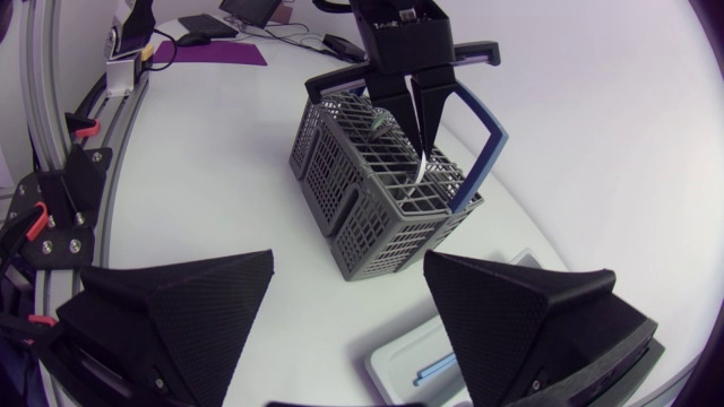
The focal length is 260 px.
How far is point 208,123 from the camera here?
0.374 m

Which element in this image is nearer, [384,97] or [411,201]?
[384,97]

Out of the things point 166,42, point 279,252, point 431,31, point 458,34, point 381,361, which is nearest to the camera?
point 431,31

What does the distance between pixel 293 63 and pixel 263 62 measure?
11.7 centimetres

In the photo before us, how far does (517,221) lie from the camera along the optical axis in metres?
0.561

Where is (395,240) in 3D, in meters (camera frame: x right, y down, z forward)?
(0.038, 0.044, 0.222)

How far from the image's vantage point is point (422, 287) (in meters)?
0.304

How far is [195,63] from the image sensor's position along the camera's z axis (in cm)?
52.5

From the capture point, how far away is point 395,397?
16.2cm

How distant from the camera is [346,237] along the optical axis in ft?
0.861

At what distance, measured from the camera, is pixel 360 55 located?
3.538 feet

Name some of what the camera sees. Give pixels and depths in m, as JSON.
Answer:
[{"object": "dark purple mat", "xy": [215, 51], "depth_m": 0.623}, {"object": "grey cutlery basket", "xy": [368, 215], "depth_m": 0.228}, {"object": "blue handle", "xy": [496, 136], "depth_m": 0.184}]

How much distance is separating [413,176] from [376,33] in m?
0.140

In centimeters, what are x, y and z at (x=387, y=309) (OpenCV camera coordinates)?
(4.0, 13.2, 26.4)

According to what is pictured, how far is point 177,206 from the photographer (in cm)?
24.8

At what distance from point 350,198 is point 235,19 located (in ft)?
4.589

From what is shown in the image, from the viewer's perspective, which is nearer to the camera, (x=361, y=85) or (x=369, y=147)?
(x=361, y=85)

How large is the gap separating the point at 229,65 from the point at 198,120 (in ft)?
1.019
